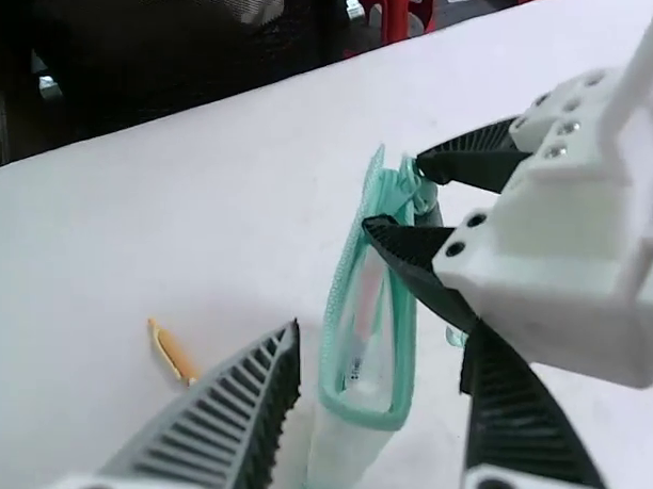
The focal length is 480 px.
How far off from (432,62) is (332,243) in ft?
0.829

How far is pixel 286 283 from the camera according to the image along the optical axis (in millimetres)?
411

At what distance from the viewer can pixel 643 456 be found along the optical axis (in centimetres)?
31.2

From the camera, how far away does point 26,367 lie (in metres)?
0.397

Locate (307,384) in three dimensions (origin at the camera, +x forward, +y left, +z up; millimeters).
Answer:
(363, 14, -105)

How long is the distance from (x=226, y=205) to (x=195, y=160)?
0.071 m

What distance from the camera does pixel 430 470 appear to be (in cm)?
32.2

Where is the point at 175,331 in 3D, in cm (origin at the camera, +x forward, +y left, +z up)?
(39.7, 12.4, -7.2)

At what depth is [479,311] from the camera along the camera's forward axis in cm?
13.1

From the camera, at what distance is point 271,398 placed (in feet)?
0.346

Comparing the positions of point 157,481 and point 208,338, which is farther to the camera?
point 208,338

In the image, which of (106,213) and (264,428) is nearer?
(264,428)

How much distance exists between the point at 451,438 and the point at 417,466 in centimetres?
3.0

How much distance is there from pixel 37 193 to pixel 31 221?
0.035 m

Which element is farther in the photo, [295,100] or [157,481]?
[295,100]

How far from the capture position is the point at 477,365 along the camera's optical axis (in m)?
0.111

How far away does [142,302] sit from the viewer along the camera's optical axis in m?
0.417
